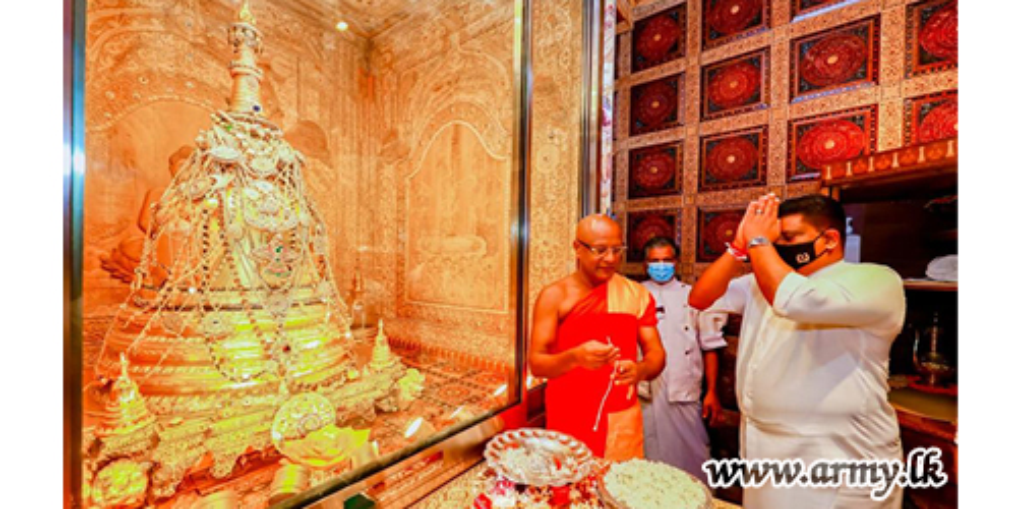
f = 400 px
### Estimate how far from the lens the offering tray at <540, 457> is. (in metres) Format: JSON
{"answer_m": 1.22}

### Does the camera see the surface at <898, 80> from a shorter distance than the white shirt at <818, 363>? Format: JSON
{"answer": false}

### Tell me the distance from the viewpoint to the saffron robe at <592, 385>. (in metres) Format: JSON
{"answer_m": 1.44}

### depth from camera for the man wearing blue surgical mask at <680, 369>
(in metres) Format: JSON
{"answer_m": 2.35}

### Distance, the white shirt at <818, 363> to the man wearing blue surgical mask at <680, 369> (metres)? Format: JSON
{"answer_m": 0.94}

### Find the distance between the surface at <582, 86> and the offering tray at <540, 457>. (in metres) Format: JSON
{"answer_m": 1.73}

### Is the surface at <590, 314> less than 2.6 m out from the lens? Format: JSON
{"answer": true}

